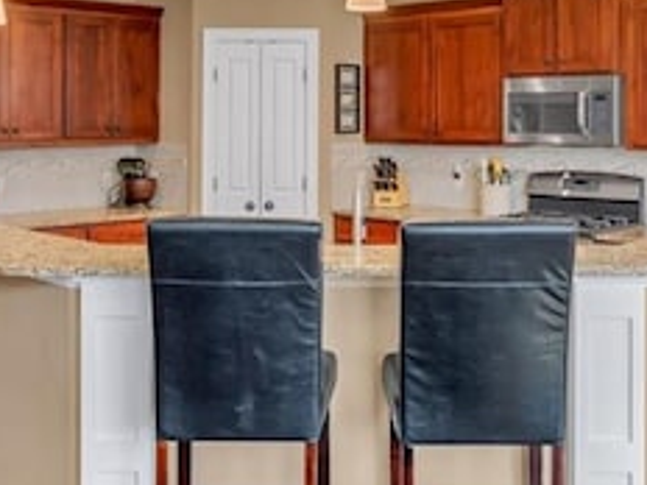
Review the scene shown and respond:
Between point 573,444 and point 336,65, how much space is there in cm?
394

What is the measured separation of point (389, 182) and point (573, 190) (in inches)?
56.7

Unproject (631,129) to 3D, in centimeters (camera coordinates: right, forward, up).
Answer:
(179, 502, 66)

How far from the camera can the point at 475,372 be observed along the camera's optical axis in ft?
7.41

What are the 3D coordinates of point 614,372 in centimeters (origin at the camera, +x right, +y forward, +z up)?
(85, 261, -36)

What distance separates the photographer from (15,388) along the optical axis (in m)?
2.98

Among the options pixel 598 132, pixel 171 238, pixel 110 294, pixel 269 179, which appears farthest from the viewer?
pixel 269 179

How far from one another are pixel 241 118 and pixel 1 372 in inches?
129

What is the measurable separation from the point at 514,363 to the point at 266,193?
13.2 ft

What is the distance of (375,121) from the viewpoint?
6.30 m

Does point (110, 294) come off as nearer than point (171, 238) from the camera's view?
No

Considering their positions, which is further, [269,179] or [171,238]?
[269,179]

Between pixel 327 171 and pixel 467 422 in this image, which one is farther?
pixel 327 171

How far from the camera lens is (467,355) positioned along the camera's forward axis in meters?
2.25

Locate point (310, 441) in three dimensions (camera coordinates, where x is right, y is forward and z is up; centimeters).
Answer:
(-3, 235, -49)

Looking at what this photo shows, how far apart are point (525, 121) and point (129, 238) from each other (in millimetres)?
2673

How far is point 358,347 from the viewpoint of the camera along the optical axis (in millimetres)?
2726

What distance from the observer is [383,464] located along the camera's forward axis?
109 inches

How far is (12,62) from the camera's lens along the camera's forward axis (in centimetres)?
568

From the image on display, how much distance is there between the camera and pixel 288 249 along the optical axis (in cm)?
221

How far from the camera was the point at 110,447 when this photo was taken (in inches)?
107

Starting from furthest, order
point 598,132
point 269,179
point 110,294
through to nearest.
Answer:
point 269,179 → point 598,132 → point 110,294

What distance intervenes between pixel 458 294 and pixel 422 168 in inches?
167
